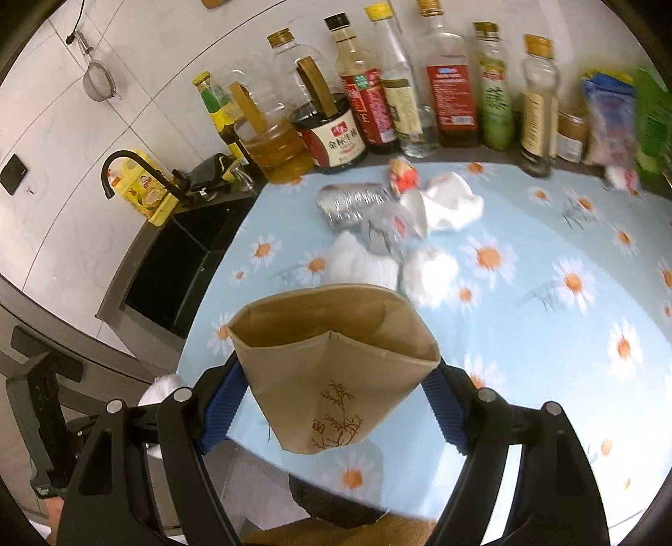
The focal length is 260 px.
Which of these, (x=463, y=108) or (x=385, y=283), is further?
(x=463, y=108)

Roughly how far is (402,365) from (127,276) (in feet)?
2.609

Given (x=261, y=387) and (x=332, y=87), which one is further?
(x=332, y=87)

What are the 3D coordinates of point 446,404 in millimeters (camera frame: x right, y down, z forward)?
(40, 44, 77)

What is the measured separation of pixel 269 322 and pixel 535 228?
0.973ft

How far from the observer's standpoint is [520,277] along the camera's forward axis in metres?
0.211

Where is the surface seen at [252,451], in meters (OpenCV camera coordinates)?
(-0.088, 0.188, 0.225)

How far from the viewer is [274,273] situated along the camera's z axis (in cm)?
34.5

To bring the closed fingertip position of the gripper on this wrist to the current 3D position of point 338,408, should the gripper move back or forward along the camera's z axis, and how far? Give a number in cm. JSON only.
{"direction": "back", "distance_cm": 3.5}

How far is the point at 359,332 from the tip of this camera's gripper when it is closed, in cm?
3.2

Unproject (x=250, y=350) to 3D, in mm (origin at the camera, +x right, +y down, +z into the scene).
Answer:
(-29, 26, 86)

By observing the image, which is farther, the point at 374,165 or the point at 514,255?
the point at 374,165

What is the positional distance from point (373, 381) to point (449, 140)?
1.272ft

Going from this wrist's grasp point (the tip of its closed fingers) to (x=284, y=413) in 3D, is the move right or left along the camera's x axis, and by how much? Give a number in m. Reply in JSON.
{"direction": "left", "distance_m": 0.023}

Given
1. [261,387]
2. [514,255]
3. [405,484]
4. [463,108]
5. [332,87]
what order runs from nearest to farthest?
[261,387]
[405,484]
[514,255]
[463,108]
[332,87]

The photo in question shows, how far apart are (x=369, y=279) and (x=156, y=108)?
70.6 centimetres

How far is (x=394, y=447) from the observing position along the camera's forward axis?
7.23 inches

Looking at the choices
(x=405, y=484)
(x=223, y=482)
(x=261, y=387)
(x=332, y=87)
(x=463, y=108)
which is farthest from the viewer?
(x=223, y=482)

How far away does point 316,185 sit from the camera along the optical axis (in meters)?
0.412

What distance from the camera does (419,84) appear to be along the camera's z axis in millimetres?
268

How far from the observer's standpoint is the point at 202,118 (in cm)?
47.4

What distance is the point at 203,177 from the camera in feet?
1.914

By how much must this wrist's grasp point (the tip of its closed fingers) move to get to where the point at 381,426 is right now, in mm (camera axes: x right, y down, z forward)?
(42, 94, 69)

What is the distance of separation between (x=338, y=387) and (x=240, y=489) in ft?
4.732

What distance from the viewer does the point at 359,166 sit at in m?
0.396

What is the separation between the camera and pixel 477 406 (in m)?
0.065

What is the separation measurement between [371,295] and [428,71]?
33.4 centimetres
